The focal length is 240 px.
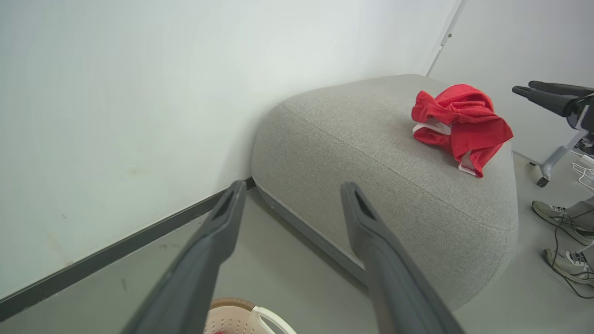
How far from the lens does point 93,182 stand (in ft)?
1.20

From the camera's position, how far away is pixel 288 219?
1.938 feet

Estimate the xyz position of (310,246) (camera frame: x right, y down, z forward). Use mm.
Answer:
(38, 216, 623)

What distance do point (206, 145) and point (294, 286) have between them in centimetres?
38.0

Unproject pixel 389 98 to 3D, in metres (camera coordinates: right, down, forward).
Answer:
(0.251, -0.184, 0.648)

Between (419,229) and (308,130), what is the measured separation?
279 mm

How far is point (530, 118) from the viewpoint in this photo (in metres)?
1.37

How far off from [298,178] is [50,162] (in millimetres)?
405

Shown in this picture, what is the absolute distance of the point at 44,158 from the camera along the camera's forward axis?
0.30m

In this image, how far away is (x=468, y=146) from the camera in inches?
16.19

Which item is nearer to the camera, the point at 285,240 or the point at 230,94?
the point at 230,94

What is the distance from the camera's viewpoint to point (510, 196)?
43.1 cm

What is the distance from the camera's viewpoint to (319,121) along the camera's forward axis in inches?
19.62

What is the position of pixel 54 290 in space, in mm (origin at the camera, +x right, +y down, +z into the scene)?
(-445, 225, 387)

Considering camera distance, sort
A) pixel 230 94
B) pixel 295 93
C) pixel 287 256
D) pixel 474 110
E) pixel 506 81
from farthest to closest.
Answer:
pixel 506 81 > pixel 295 93 > pixel 287 256 > pixel 230 94 > pixel 474 110

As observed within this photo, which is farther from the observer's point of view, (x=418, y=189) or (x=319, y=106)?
(x=319, y=106)

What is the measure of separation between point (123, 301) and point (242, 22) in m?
0.57

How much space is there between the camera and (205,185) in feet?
1.93

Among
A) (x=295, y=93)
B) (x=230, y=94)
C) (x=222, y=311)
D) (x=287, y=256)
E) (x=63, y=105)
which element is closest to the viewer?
(x=63, y=105)

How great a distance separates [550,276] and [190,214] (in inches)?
48.24

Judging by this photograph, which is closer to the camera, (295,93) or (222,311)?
(222,311)

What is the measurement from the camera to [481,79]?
4.507ft

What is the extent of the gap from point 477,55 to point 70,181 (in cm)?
181.5
